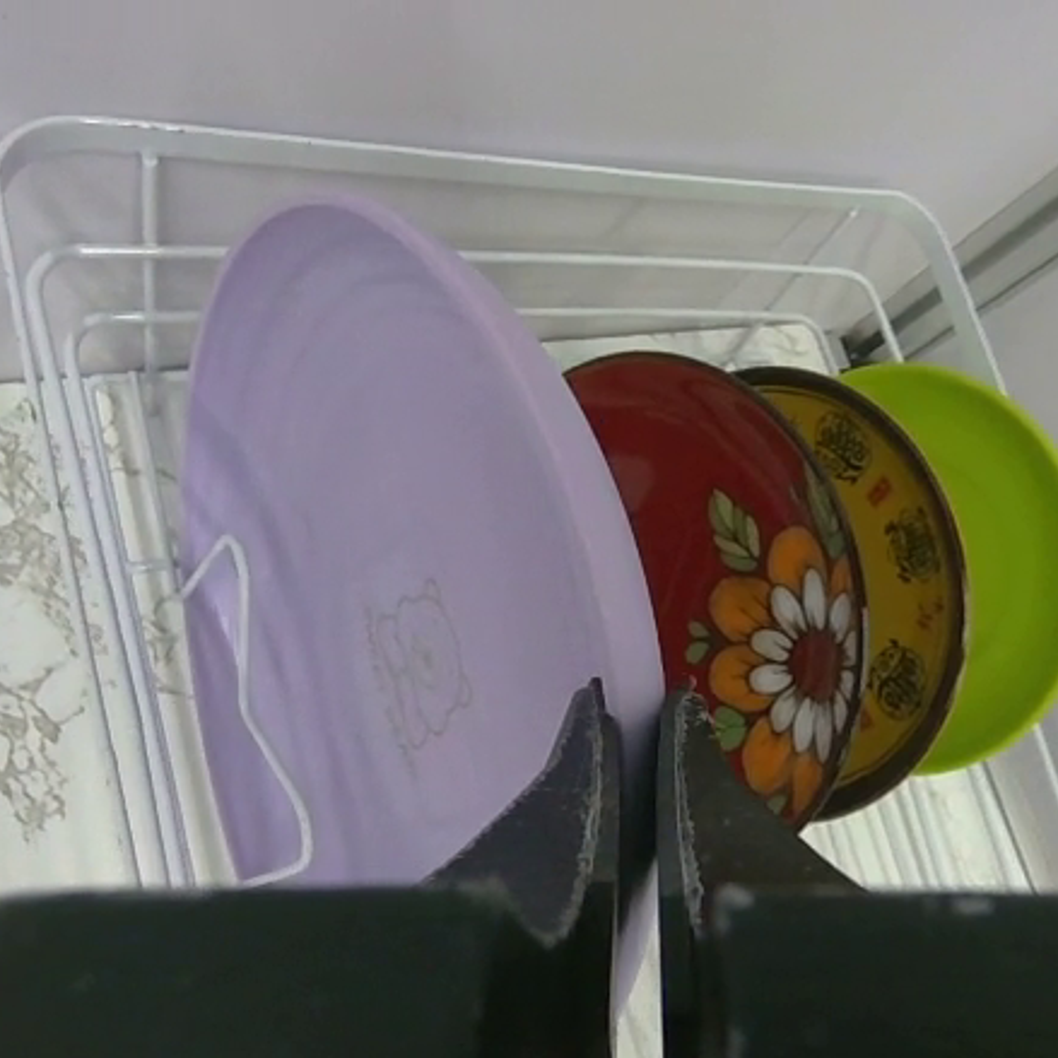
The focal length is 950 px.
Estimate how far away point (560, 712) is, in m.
0.163
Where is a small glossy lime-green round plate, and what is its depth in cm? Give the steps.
Position in the image: (1008, 483)
Edges: (951, 371), (1019, 736)
Size in pixels = √((1019 − 951)² + (736 − 371)²) = 371 px
Real size ≈ 12.4 cm
Distance from the camera = focal length × real size / size in pixels = 950 × 12.4 / 371 = 31.8 cm
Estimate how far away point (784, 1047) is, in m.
0.031
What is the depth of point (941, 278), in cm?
36.1
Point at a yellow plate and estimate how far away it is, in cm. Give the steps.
Position in the image: (885, 483)
Edges: (836, 382), (907, 775)
Size in pixels = √((907 − 836)² + (775 − 382)²) = 399 px
Real size ≈ 11.9 cm
Distance from the camera = focal length × real size / size in pixels = 950 × 11.9 / 399 = 28.3 cm
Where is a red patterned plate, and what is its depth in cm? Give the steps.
Position in the image: (745, 548)
Edges: (676, 357), (822, 801)
Size in pixels = √((822 − 676)² + (801 − 357)²) = 467 px
Real size ≈ 12.5 cm
Distance from the camera = focal length × real size / size in pixels = 950 × 12.5 / 467 = 25.4 cm
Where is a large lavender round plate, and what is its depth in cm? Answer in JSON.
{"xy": [398, 459], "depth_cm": 19.2}
